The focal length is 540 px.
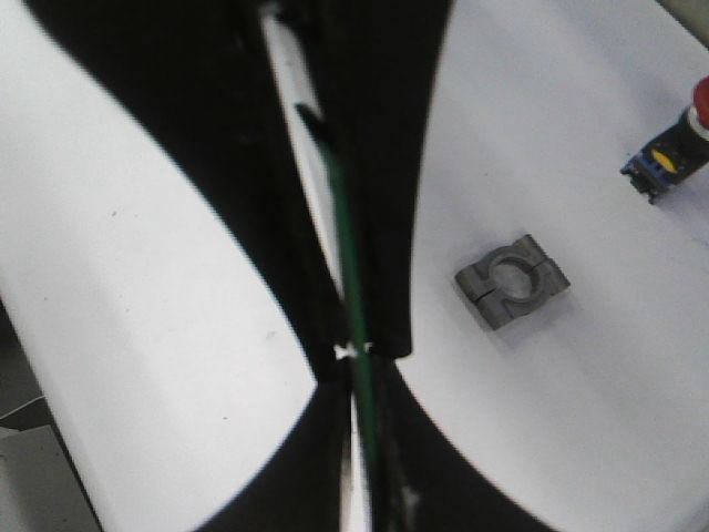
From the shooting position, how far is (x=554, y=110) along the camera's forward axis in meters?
0.350

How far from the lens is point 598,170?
336 mm

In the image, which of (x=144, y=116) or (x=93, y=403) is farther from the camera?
(x=93, y=403)

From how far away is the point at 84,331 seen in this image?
275 mm

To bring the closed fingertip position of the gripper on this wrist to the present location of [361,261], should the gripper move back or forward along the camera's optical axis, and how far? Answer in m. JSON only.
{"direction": "back", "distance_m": 0.040}

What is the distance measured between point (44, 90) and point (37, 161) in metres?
0.050

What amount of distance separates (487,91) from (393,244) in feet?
0.998

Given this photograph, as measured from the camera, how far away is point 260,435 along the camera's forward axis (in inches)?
10.36

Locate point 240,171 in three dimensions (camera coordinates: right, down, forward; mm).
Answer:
(-14, -10, 66)

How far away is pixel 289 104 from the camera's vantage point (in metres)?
0.065

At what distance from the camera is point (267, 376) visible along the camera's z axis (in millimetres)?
274

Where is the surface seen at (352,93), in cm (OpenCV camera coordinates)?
(-0.1, -1.9, 6.3)

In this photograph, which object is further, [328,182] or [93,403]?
[93,403]

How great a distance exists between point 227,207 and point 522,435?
0.808ft

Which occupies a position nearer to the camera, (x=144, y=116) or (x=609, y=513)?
(x=144, y=116)

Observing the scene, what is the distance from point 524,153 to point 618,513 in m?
0.202

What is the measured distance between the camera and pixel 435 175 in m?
0.326

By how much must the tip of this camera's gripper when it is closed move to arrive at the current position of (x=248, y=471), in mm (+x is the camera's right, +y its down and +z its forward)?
(-52, 70, 140)

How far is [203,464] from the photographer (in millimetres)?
256

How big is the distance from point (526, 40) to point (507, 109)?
6.0 cm

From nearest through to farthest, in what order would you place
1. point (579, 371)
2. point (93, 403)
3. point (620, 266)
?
point (93, 403)
point (579, 371)
point (620, 266)

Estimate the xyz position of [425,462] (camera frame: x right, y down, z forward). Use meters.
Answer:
(0.009, 0.029, 0.076)

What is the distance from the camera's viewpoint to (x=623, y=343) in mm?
297

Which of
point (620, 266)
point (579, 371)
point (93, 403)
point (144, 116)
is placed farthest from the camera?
point (620, 266)

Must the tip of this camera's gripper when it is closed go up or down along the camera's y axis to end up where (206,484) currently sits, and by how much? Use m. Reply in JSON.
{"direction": "down", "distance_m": 0.075}

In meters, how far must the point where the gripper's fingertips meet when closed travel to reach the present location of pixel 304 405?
0.161

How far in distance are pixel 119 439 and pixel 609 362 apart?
0.251 m
